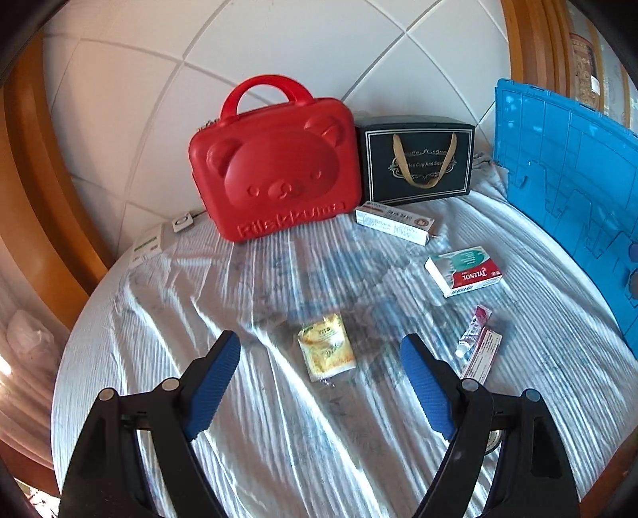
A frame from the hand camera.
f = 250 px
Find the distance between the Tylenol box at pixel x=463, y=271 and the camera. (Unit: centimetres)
Approximately 31 cm

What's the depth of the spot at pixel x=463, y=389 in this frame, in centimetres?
Approximately 7 cm

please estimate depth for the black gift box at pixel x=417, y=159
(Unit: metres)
Approximately 0.43 m

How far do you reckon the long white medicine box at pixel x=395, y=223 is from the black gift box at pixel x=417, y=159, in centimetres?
Approximately 15 cm

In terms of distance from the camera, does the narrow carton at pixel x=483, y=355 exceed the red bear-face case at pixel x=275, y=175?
No

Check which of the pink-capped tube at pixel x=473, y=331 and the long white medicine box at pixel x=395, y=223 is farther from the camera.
The long white medicine box

